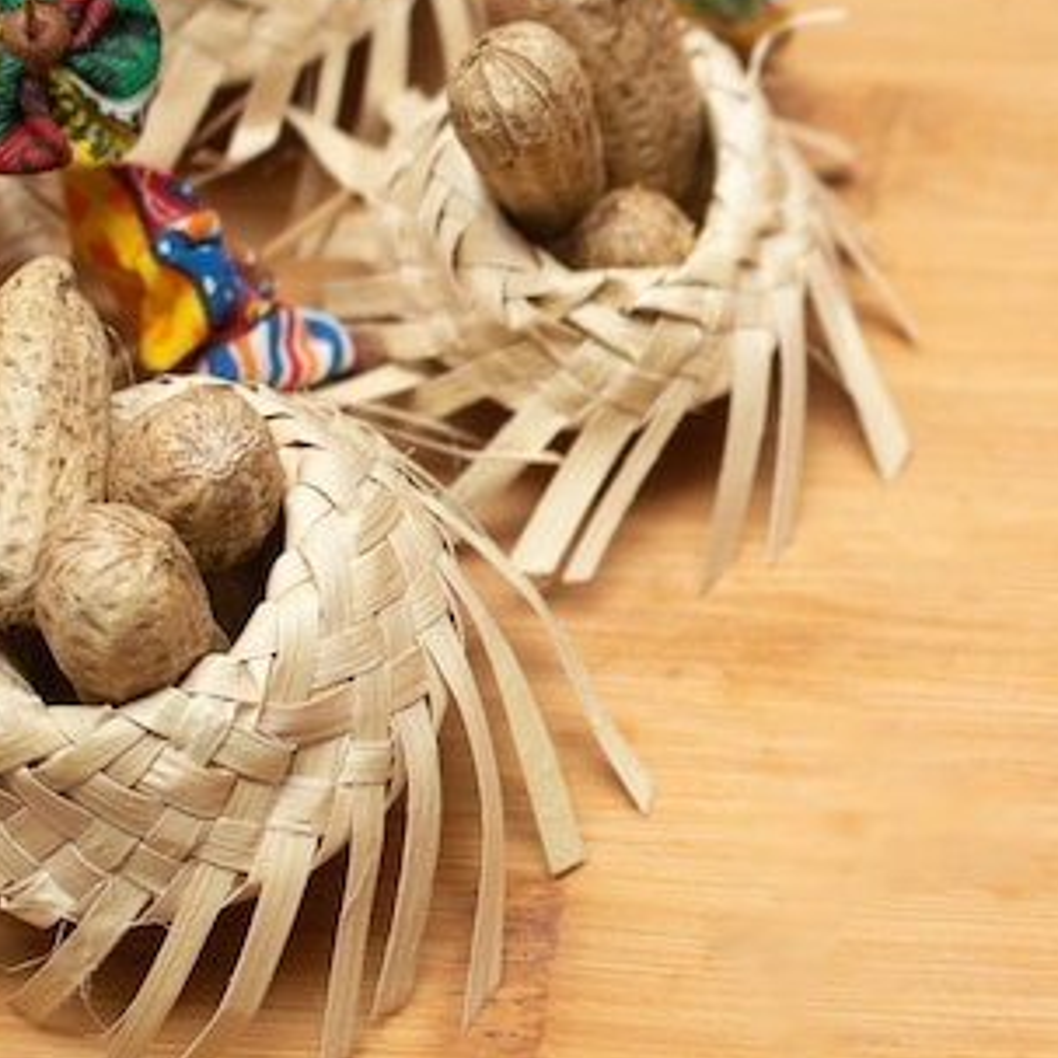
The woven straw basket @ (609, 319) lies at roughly 17.4 in from the camera.
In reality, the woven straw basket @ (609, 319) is 2.6 in wide.
